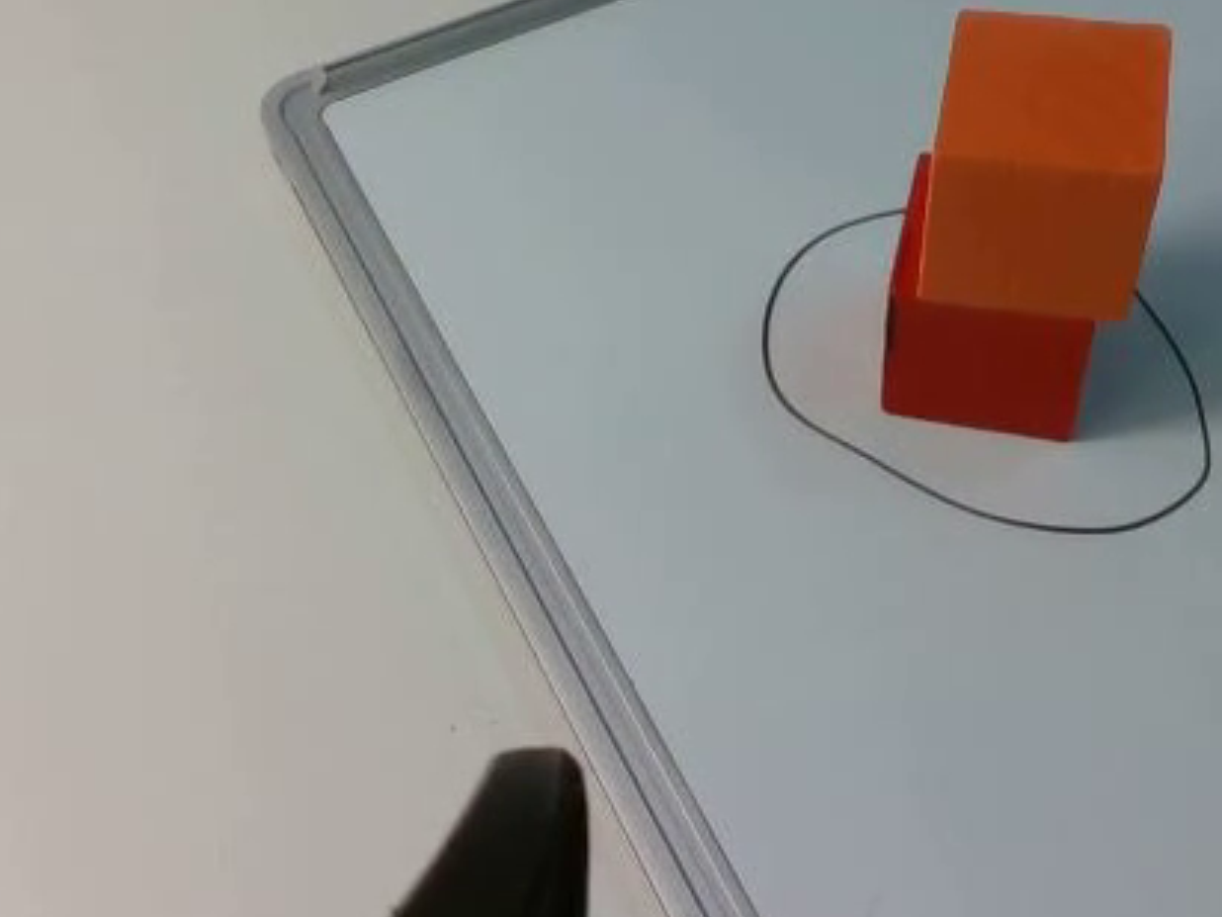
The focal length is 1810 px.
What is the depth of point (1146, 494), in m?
0.456
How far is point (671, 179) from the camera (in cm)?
54.3
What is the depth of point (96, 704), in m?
0.443
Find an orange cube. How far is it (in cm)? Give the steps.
Location: (1051, 135)
Endpoints: (1032, 314), (1062, 18)
Size in pixels = sqrt((1062 - 1032)^2 + (314 - 18)^2) = 298 px
Actual size ≈ 6.8 cm
Distance from the camera = focal length * actual size / size in pixels = 1810 * 6.8 / 298 = 41.3 cm
